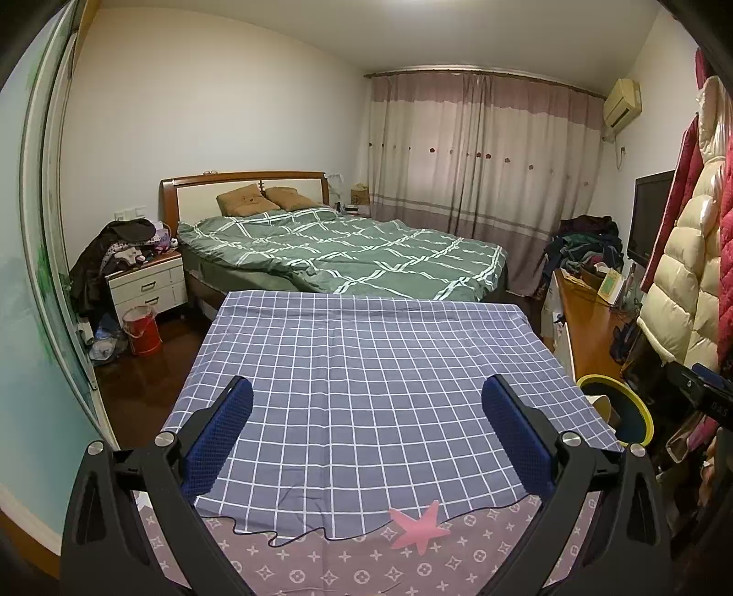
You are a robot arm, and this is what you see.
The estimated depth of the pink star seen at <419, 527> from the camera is 192 millimeters.
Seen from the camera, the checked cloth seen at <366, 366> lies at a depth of 416 millimeters.
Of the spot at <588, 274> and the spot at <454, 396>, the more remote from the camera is the spot at <588, 274>.
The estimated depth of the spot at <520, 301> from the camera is 2700 millimeters.
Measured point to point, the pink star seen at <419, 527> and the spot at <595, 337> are 1187 millimeters apart.
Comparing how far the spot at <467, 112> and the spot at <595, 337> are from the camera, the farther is the spot at <467, 112>.
